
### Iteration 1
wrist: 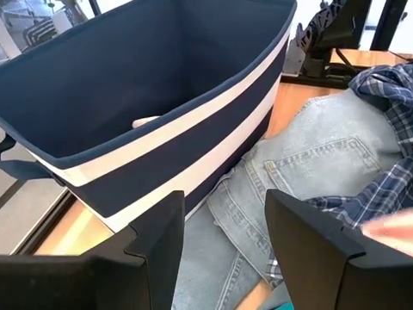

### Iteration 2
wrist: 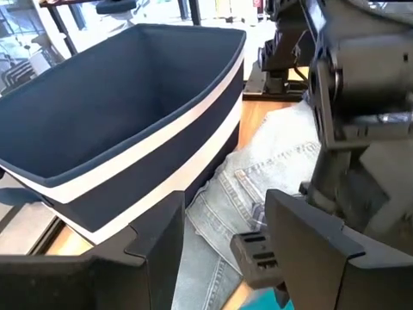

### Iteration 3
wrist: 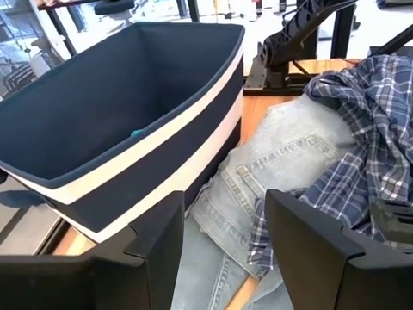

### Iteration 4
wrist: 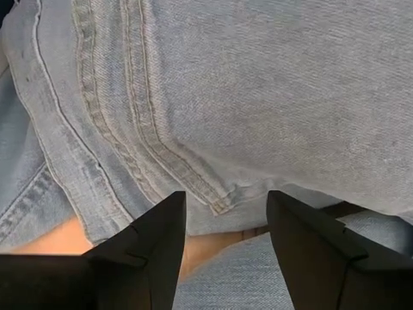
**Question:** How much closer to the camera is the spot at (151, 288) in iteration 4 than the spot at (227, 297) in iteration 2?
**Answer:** 35.3 centimetres

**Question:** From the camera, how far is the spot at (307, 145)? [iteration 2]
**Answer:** 48.3 centimetres


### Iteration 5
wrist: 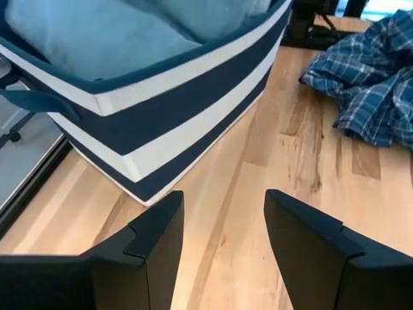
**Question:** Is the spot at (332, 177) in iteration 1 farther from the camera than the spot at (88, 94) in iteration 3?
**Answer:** No


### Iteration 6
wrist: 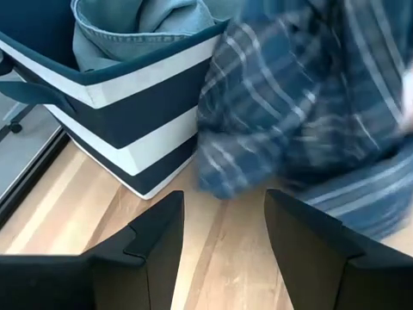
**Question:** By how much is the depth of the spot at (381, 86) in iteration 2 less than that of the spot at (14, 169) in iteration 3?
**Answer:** 9.5 centimetres

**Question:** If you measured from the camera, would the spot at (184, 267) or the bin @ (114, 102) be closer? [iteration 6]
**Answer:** The bin @ (114, 102)

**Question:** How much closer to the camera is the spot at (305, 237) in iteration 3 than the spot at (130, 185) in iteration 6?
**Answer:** 35.8 centimetres

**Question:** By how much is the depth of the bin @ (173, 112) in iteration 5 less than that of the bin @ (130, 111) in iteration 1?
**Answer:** 21.2 centimetres

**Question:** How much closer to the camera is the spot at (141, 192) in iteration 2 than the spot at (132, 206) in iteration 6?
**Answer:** 8.6 centimetres

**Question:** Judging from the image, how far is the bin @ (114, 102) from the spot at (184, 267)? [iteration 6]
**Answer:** 25.7 centimetres

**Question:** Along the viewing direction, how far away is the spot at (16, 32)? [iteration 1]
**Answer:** 113.9 centimetres

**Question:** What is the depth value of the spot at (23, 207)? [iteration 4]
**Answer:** 18.6 centimetres

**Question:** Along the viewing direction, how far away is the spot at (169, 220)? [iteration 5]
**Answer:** 7.8 centimetres

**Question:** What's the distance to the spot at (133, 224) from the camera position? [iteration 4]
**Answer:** 7.6 centimetres

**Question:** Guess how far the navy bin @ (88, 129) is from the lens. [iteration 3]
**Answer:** 54.0 centimetres

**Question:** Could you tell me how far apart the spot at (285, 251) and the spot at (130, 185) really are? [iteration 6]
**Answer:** 37.1 centimetres

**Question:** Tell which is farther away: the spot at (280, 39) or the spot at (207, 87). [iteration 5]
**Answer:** The spot at (280, 39)

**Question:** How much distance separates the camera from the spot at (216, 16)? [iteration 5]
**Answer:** 35.0 centimetres

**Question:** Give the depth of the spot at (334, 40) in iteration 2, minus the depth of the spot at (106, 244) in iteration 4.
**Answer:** 14.1 centimetres

